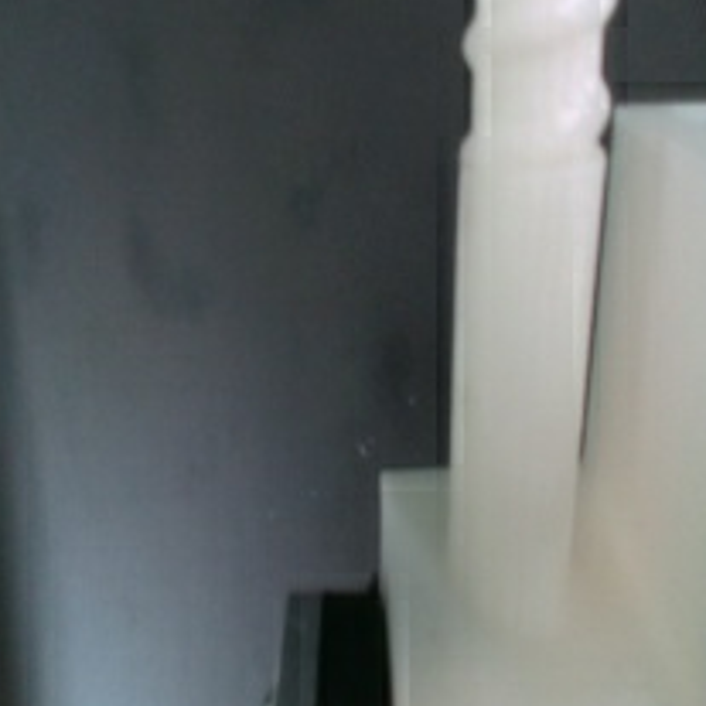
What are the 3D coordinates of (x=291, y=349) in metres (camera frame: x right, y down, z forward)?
(-0.017, -0.001, 0.145)

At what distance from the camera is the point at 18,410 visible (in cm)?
15.1

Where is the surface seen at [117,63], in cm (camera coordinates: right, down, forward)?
(-6.0, -4.2, 14.0)

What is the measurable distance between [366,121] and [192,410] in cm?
6.5

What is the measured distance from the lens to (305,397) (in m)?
0.147

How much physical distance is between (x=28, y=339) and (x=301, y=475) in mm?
77

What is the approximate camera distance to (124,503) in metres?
0.152

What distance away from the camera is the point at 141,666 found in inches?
6.18

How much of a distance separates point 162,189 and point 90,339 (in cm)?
3.1

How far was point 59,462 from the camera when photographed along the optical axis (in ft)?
0.500

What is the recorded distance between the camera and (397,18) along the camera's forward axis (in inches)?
5.31

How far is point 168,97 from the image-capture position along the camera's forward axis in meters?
0.140

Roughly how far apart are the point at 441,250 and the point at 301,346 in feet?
0.131

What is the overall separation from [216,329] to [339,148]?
43 mm

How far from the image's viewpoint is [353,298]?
14.3 cm

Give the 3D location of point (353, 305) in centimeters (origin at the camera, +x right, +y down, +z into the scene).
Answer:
(0.0, -0.7, 14.3)

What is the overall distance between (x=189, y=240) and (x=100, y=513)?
0.051 meters

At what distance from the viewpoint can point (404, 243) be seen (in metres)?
0.141
